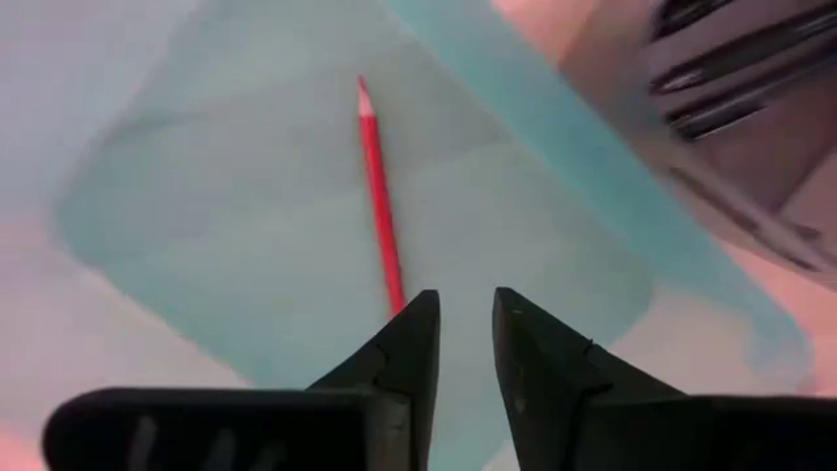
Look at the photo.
lateral delta fingertips to the red pencil
(Unit: centimeters) Round it. Return JSON. Count right as positive.
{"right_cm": -3}

Does the TCP fall short of the red pencil after 20 cm along its heading? Return JSON.
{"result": false}

Quick one: in the hand's frame, is the red pencil up or down from the tool line, and how far in centimeters? Round it. Return JSON. Use signs: + is up.
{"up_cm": 3}

